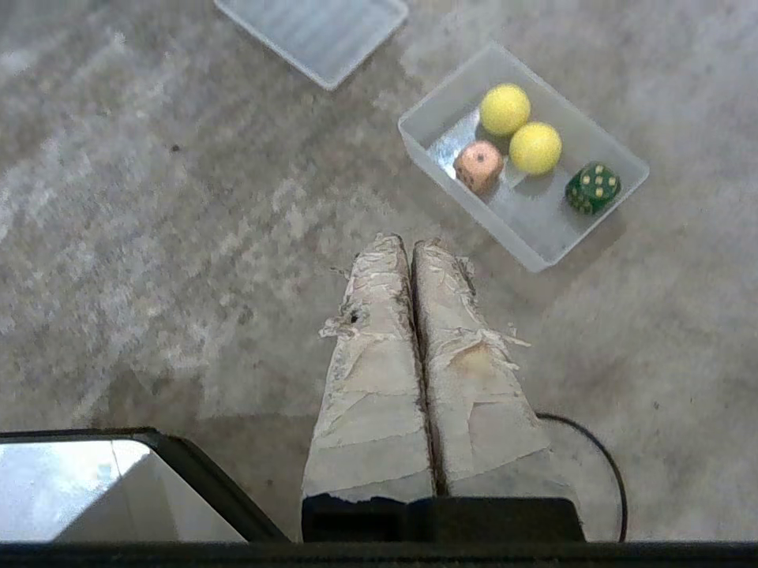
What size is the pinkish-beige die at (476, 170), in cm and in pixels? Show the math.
Actual size ~ 6.0 cm
Opposite edges: (465, 184), (496, 148)
Size in the image = sqrt((496 - 465)**2 + (184 - 148)**2) = 48 px
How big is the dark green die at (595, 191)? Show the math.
Actual size ~ 5.8 cm
Opposite edges: (576, 172), (609, 205)
Size in the image = sqrt((609 - 576)**2 + (205 - 172)**2) = 47 px
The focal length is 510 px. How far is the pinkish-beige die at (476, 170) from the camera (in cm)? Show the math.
Distance = focal length * actual size / size in the image = 510 * 6.0 / 48 = 63.8 cm
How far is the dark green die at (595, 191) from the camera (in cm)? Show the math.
Distance = focal length * actual size / size in the image = 510 * 5.8 / 47 = 62.9 cm
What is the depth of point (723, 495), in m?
0.592
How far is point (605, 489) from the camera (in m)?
0.600
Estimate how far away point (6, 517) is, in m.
0.406
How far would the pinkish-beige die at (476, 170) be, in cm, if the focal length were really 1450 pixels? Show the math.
Distance = focal length * actual size / size in the image = 1450 * 6.0 / 48 = 181.2 cm
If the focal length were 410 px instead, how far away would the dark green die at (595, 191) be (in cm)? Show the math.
Distance = focal length * actual size / size in the image = 410 * 5.8 / 47 = 50.6 cm
